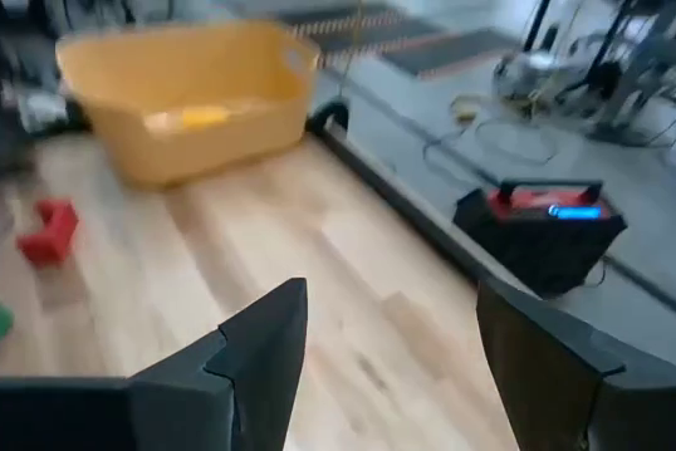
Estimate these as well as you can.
In which direction and by how much should the end effector translate sideways to align with the red block? Answer in meters.

Compared with the fingertips, the red block sits off to the side by 0.301m to the left.

tcp to the red block along the approach axis, how far
Answer in meters.

The approach-axis offset between the TCP and the red block is 0.250m.

